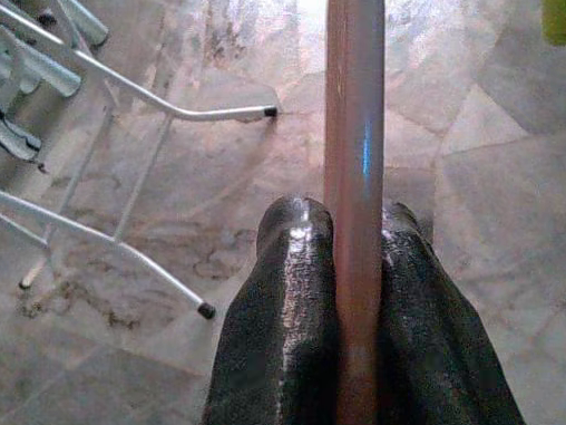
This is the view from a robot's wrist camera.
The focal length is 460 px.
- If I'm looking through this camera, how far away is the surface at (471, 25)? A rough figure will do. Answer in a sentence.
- I'd say 0.97 m.
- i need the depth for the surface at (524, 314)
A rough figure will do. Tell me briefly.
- Somewhere near 0.70 m.
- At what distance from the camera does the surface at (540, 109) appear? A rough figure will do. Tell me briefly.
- 0.83 m from the camera.
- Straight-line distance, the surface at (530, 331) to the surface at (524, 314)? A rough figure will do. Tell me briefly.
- About 0.03 m.
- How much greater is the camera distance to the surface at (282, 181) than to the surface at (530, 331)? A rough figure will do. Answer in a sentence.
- My estimate is 0.31 m.
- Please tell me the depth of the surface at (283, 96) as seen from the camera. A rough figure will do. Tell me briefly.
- Depth: 1.10 m.
